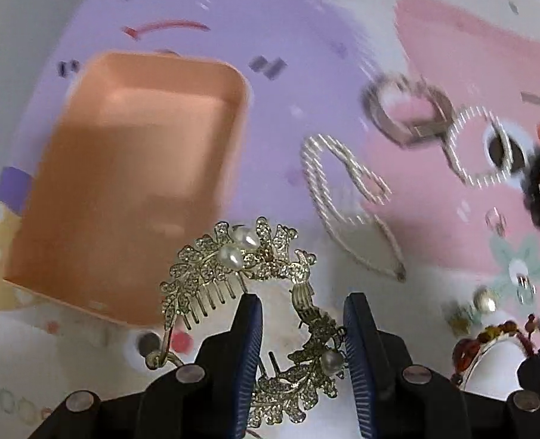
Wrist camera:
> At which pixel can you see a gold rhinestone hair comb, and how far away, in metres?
(240, 263), 0.13 m
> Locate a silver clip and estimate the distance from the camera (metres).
(410, 113), 0.28 m
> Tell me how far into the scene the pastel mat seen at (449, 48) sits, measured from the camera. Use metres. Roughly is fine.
0.30
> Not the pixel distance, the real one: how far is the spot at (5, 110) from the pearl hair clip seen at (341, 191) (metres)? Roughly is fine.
0.81
